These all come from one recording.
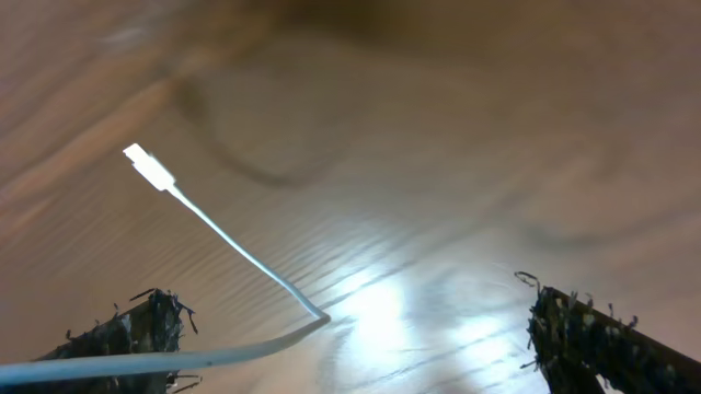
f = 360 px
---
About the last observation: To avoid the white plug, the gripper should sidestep right.
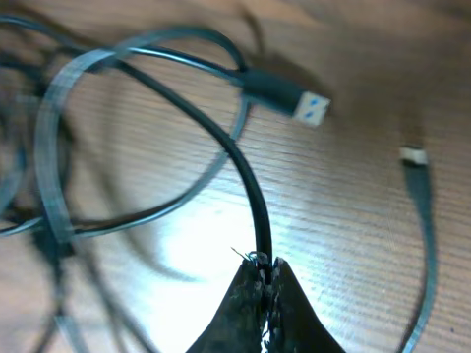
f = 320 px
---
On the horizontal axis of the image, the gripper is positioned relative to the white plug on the left.
